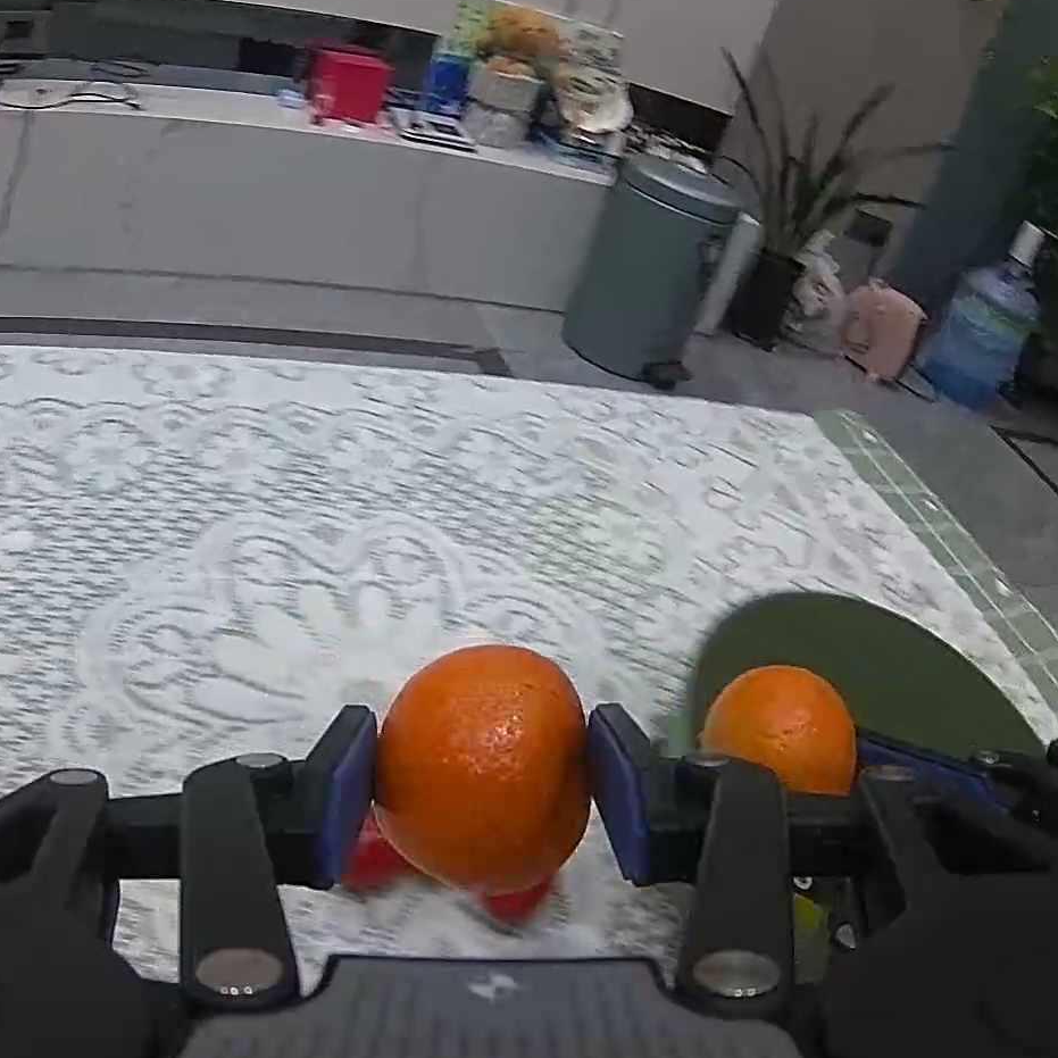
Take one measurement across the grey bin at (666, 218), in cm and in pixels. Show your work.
Actual size ≈ 23.1 cm
Edge pixels: (589, 250), (703, 288)
Apparent size = √((703 - 589)² + (288 - 250)²) = 120 px
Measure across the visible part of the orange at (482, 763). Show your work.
Actual size ≈ 4.4 cm
Edge pixels: (482, 646), (482, 892)
Apparent size = 892 - 646 = 246 px
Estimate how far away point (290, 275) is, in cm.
152.5
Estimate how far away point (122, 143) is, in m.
1.25
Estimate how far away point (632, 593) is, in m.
0.45
